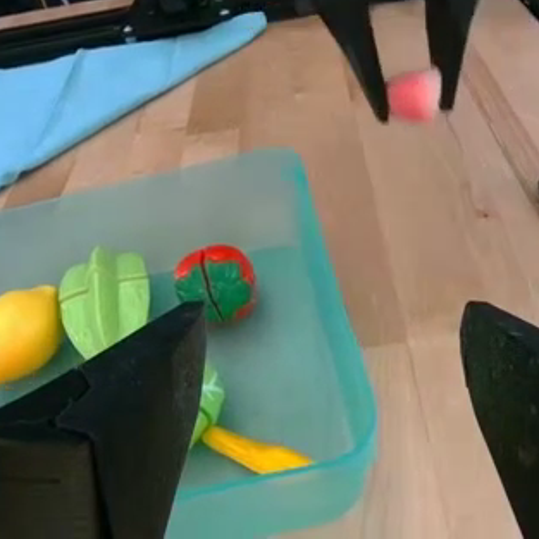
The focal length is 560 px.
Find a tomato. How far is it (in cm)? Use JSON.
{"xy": [216, 284], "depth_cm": 28.8}
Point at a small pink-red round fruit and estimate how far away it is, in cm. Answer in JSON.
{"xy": [414, 93], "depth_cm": 28.4}
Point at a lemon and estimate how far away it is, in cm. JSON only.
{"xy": [14, 333], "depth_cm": 28.7}
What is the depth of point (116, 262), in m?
0.313
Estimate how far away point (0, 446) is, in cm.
4.4
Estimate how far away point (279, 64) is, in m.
0.534
